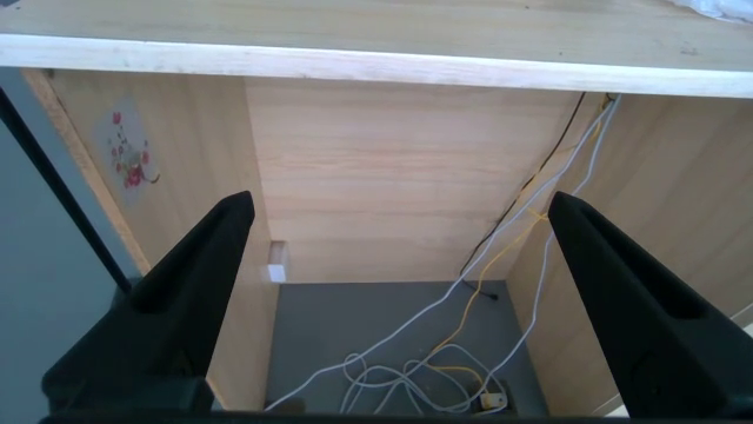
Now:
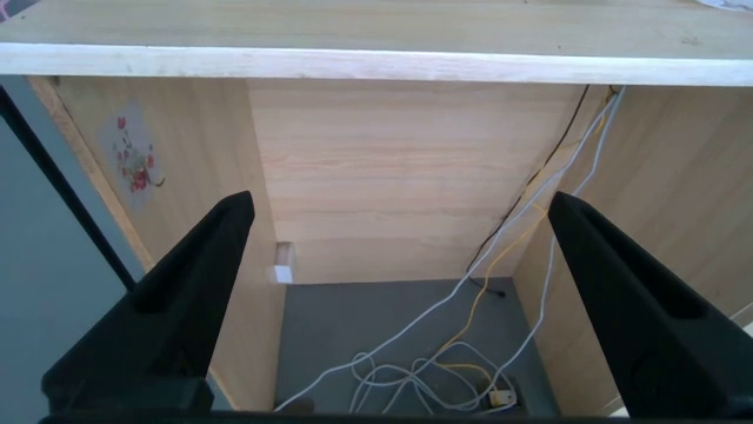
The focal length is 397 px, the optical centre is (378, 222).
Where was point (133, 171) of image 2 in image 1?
[127, 167]
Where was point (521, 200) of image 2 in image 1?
[516, 204]
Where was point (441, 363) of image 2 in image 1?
[433, 365]
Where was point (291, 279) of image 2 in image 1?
[284, 278]
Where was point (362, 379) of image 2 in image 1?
[354, 380]
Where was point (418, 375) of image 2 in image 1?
[409, 376]
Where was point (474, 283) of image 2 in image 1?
[468, 285]
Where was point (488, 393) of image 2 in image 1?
[479, 396]
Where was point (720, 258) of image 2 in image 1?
[711, 266]
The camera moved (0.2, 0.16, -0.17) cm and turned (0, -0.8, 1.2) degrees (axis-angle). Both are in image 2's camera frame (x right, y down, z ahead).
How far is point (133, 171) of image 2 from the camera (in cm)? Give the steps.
Same point in image 1: (127, 167)
Lens distortion: small
Without the rotation = (127, 167) rotated by (0, 0.8, -1.2) degrees = (134, 173)
Shift in y = 173 - 171 = 2 px, too small to triangulate
Depth by eye: about 33.4 cm
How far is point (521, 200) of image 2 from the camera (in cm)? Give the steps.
Same point in image 1: (516, 204)
Lens distortion: small
Without the rotation = (516, 204) rotated by (0, 0.8, -1.2) degrees = (522, 201)
Shift in x = 522 - 521 = 1 px, too small to triangulate
Depth by eye: about 103.5 cm
